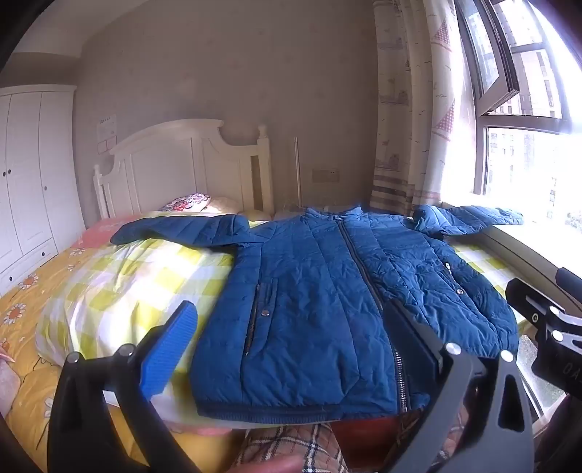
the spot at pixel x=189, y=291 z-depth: 41.8cm
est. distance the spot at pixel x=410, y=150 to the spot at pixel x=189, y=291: 112.4cm
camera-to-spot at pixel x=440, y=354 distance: 6.1cm
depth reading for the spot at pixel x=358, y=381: 21.7cm
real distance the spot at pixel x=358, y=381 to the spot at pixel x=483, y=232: 62.5cm
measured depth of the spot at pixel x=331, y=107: 123.5cm
